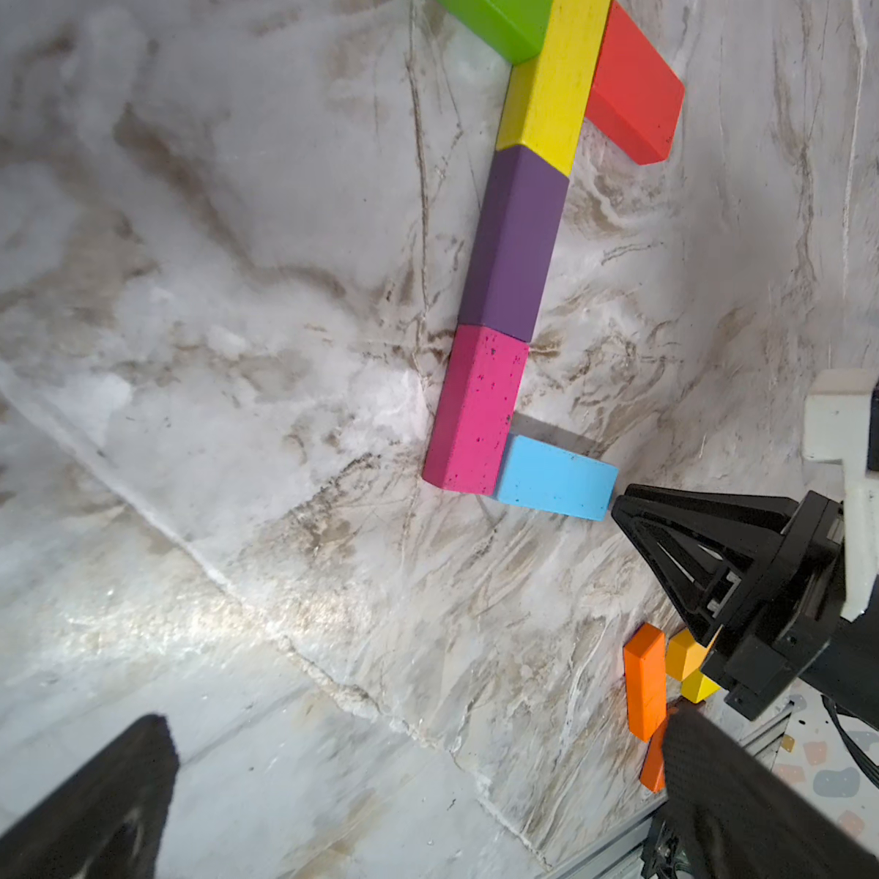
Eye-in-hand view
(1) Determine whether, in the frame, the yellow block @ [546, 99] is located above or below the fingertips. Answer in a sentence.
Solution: The yellow block @ [546, 99] appears above the fingertips in the frame.
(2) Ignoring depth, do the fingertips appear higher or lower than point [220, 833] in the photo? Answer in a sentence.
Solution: In the photo, the fingertips appear higher than point [220, 833].
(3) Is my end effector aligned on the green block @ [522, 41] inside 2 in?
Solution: no
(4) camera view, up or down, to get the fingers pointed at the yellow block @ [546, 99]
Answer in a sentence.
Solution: It's up.
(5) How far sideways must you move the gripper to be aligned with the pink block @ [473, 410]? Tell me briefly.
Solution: Just about 0.8 in right.
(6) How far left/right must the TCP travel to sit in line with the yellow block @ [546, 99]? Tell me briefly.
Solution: 1.8 in right, more or less.
